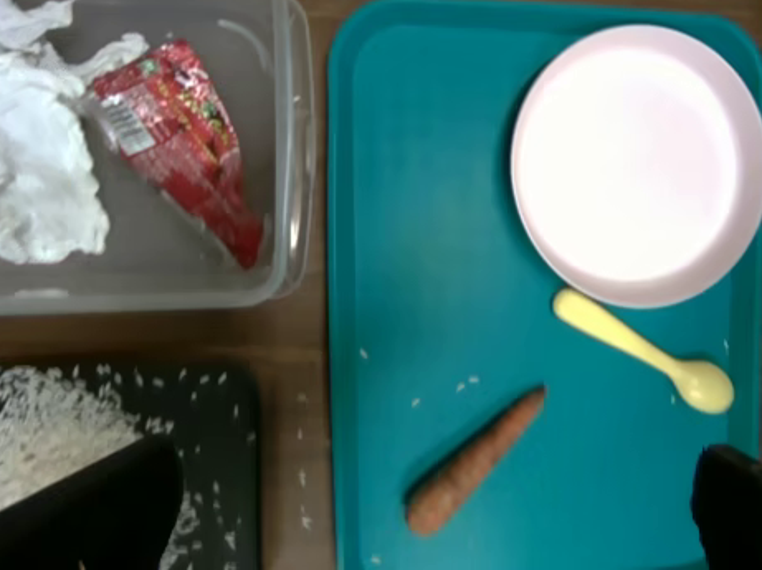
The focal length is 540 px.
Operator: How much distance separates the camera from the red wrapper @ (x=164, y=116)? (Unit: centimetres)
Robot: The depth is 30.8 centimetres.
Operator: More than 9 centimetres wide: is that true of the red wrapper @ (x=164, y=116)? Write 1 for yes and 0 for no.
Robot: 0
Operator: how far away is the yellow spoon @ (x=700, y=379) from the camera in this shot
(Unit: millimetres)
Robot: 381 millimetres, roughly.
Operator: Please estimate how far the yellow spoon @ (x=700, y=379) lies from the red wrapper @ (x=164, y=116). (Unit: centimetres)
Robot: I get 38.9 centimetres.
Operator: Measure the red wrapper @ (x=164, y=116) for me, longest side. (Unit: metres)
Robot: My estimate is 0.124 metres.
